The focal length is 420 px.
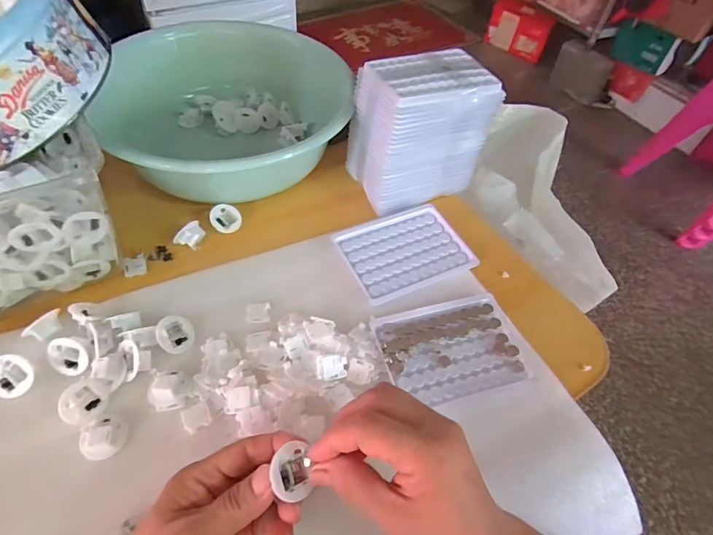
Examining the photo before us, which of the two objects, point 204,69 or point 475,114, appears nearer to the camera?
point 475,114

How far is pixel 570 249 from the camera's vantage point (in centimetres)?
60.2

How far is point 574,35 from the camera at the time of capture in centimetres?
212.9

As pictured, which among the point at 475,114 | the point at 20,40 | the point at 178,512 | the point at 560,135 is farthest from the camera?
the point at 560,135

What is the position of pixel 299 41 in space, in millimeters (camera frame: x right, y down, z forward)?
(-75, -294, 550)

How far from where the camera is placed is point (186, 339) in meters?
0.367

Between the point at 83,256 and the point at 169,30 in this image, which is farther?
the point at 169,30

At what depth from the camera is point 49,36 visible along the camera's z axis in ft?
1.007

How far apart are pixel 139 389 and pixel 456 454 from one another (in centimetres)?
25.7

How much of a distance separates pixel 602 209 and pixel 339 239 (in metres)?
1.407

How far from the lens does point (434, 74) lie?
428 millimetres

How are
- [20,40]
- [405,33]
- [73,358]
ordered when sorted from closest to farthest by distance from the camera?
[20,40]
[73,358]
[405,33]

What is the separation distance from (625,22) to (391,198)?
2251 millimetres

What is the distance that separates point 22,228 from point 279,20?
1845 mm

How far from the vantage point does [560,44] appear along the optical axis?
2219 mm

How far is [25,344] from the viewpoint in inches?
13.64

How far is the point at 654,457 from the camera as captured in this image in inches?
41.50

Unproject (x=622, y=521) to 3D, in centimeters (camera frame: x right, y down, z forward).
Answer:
(21.2, 20.2, 33.6)

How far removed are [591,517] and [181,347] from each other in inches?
14.00

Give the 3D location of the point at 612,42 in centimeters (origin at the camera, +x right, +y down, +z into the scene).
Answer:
(127.7, -112.1, 210.4)

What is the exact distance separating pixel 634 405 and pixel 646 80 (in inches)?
68.56

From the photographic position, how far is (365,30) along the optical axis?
228.4 centimetres

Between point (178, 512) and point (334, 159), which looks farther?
point (334, 159)
